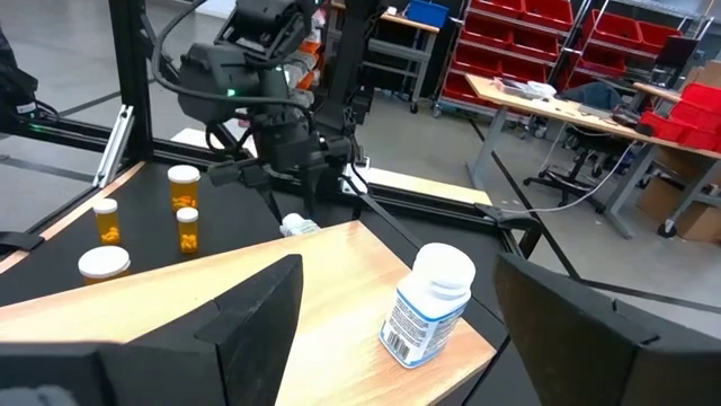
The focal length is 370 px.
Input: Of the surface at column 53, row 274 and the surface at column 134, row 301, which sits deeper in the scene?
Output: The surface at column 53, row 274
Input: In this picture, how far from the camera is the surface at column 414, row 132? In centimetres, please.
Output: Approx. 381.6 cm
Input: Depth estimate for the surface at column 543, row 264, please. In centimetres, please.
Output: Approx. 222.1 cm
